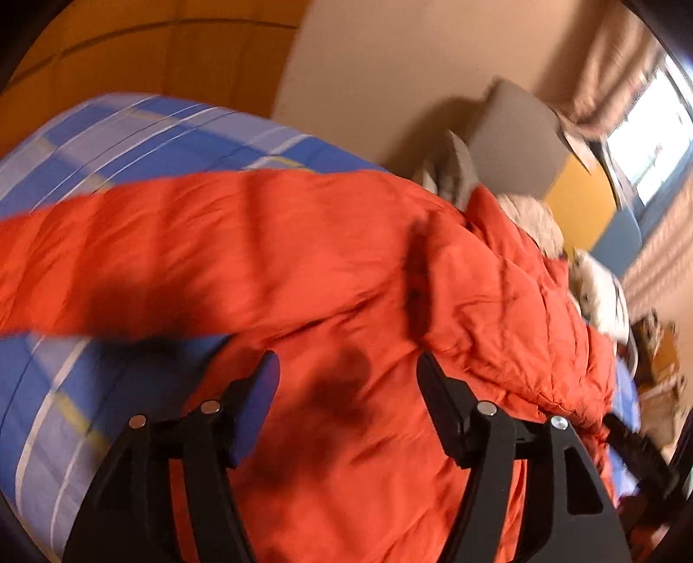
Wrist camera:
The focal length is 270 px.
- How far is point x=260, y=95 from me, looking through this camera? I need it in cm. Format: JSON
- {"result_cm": 102.2}
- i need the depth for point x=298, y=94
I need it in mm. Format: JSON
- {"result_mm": 1148}
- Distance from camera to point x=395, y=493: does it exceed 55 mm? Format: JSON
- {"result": true}
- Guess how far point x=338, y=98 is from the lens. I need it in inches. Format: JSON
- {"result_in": 43.8}
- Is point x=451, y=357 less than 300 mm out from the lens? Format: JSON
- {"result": true}
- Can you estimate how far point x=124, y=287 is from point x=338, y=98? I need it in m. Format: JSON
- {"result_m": 1.397}
